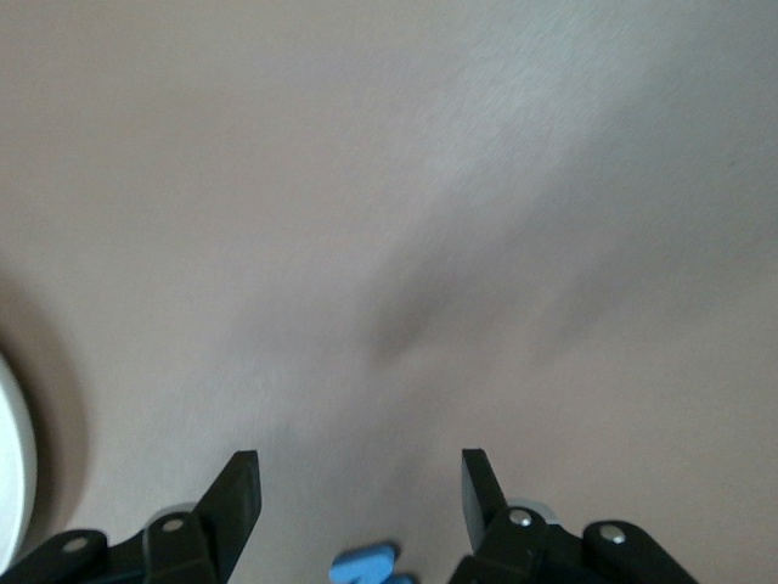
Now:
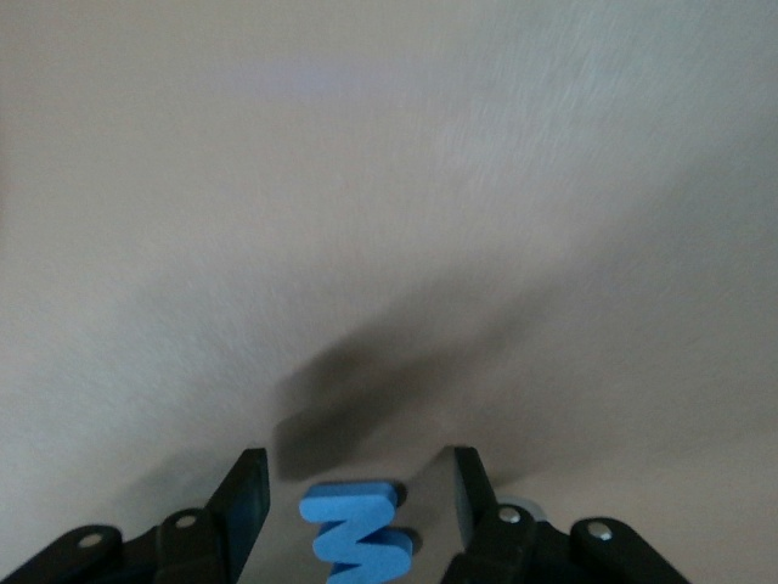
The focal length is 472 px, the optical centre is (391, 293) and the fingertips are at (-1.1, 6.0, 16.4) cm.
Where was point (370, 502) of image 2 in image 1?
[376, 561]
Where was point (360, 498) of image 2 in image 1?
[369, 559]
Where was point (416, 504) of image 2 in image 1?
[415, 554]
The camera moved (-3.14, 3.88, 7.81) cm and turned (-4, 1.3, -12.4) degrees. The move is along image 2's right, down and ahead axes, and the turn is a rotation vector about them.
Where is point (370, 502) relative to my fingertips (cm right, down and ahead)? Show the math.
In image 1: (376, 561)
Lens distortion: small
Corrected for the turn = (376, 561) rotated by (4, -1.3, 12.4) degrees = (314, 510)
Parallax in x = 314 - 370 = -56 px
Pixels from centre = 314 - 391 = -77 px
Depth = (focal length * move right - pixels from centre * move ahead) / parallax = (472 * (-3.14) - (-77) * 7.81) / (-56) = (-1482.08 - (-601.37)) / (-56) = -880.71 / (-56) = 15.7 cm
Right of the camera = (x - centre x) * depth / focal length = (370 - 391) * 15.7 / 472 = -0.7 cm
Down from the camera = (y - centre y) * depth / focal length = (502 - 293) * 15.7 / 472 = 7.0 cm
Offset = (right, down, depth) - fingertips = (-0.7, 7.0, 15.7) - (-1.1, 6.0, 16.4) = (0.4, 1.0, -0.7) cm
Between the fingers? yes
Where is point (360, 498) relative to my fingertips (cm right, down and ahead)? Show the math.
In image 1: (369, 559)
Lens distortion: small
Corrected for the turn = (369, 559) rotated by (4, -1.3, 12.4) degrees = (308, 506)
Parallax in x = 308 - 360 = -52 px
Pixels from centre = 308 - 391 = -83 px
Depth = (focal length * move right - pixels from centre * move ahead) / parallax = (472 * (-3.14) - (-83) * 7.81) / (-52) = (-1482.08 - (-648.23)) / (-52) = -833.85 / (-52) = 16.0 cm
Right of the camera = (x - centre x) * depth / focal length = (360 - 391) * 16.0 / 472 = -1.1 cm
Down from the camera = (y - centre y) * depth / focal length = (498 - 293) * 16.0 / 472 = 6.9 cm
Offset = (right, down, depth) - fingertips = (-1.1, 6.9, 16.0) - (-1.1, 6.0, 16.4) = (0.0, 0.9, -0.4) cm
Between the fingers? yes
